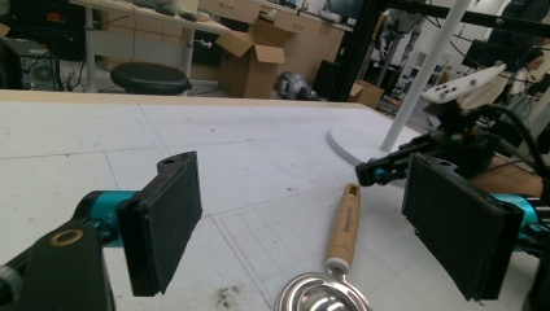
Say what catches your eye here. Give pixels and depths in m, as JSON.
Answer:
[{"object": "ladle", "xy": [340, 242], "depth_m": 0.245}]

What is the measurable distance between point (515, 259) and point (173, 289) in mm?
375

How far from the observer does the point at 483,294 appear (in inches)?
2.70

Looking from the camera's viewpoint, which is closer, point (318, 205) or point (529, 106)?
point (318, 205)

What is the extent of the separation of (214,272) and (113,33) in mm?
1979

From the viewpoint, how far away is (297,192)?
32.9 centimetres

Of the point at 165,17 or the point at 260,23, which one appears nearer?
the point at 165,17

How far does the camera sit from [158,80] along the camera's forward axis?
1147 millimetres

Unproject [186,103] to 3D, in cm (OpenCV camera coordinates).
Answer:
(-15.1, -8.9, 47.9)

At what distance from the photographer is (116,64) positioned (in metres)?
1.871

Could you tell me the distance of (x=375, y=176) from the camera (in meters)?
0.330

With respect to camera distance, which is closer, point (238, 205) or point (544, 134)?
point (238, 205)

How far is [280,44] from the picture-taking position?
2.482 metres

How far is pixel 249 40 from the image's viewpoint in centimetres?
235.9

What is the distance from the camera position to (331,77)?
3.314 metres

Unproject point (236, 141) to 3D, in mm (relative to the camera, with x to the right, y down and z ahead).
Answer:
(-54, -19, 401)

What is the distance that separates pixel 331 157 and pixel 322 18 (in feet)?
10.327

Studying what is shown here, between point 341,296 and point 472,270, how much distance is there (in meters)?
0.168
